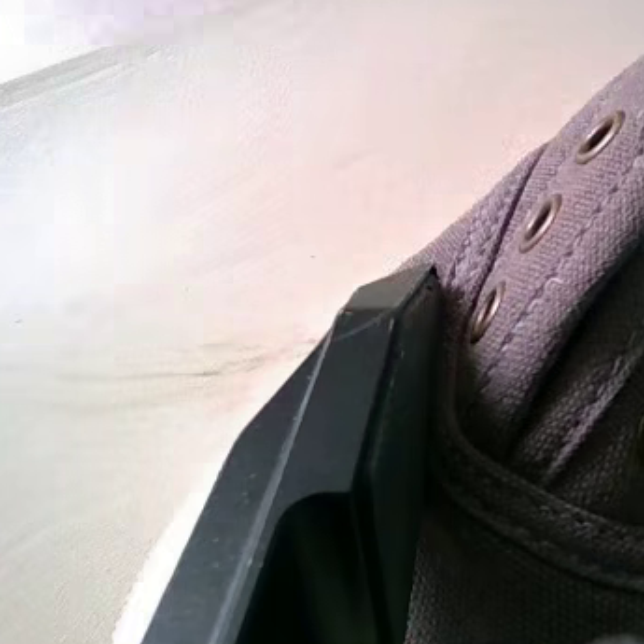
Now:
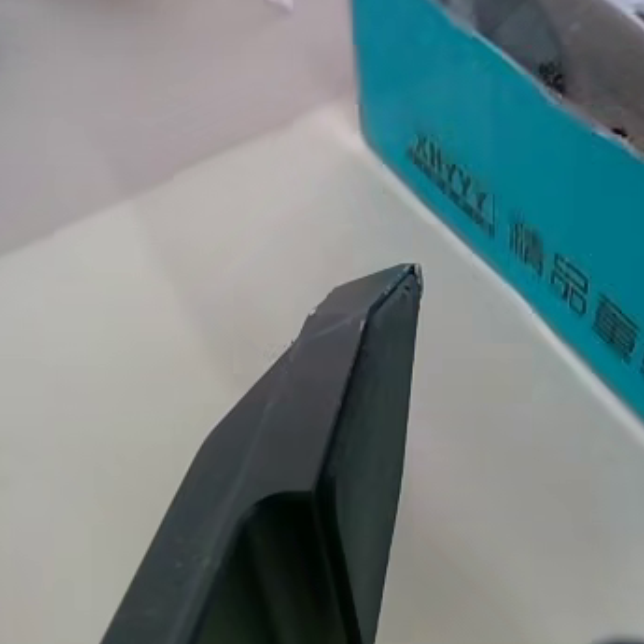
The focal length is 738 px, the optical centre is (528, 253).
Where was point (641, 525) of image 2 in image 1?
out of view
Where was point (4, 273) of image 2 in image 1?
out of view
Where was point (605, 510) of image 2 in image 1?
out of view
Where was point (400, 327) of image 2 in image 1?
on the gripper
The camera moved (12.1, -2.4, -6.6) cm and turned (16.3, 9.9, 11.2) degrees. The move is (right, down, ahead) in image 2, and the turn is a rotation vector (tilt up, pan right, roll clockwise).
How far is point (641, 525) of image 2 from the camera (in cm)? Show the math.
In image 1: out of view, so can't triangulate
Estimated depth ≈ 20.0 cm
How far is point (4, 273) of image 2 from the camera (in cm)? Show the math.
In image 1: out of view, so can't triangulate
Estimated depth ≈ 24.1 cm
